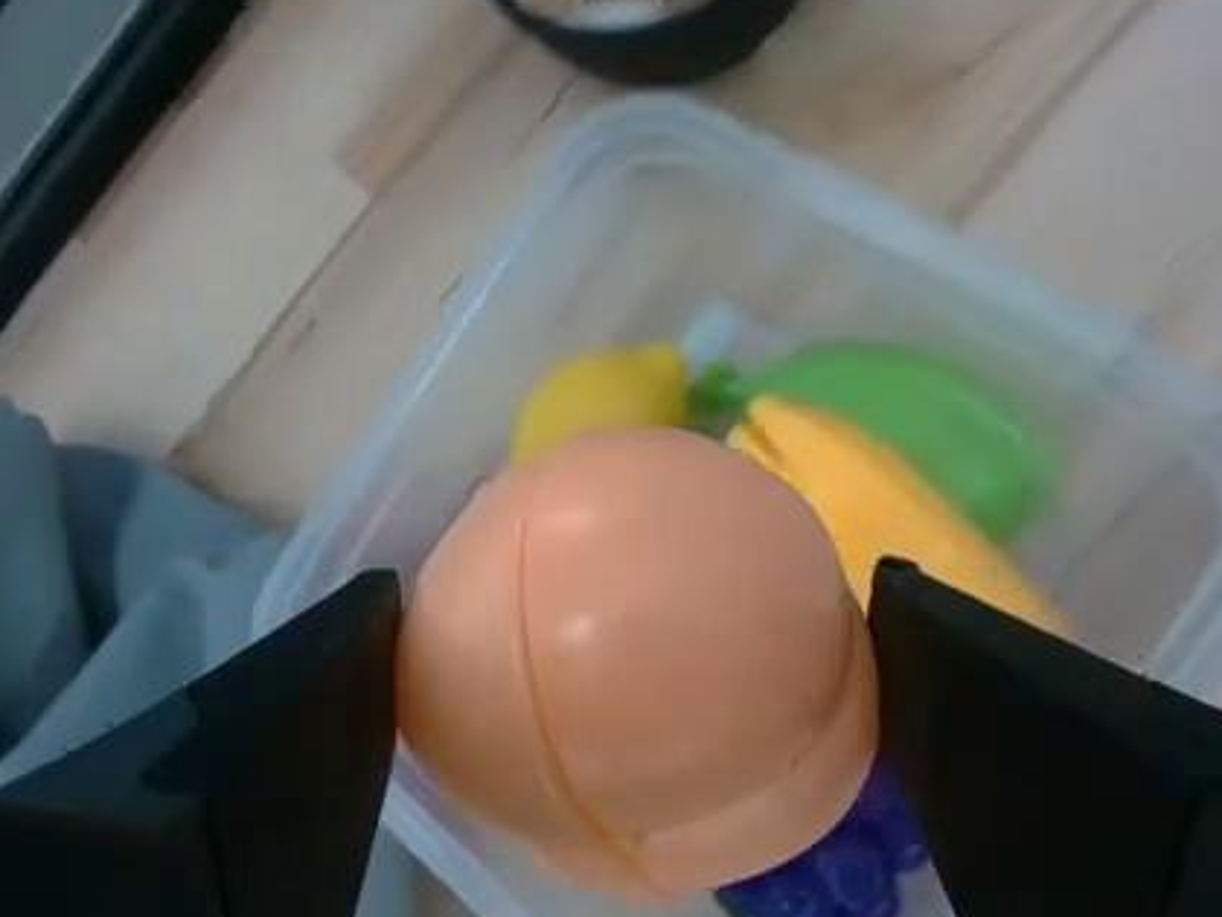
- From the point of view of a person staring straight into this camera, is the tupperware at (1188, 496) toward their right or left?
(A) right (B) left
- (B) left
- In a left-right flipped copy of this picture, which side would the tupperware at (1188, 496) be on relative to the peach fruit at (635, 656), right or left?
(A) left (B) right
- (A) left
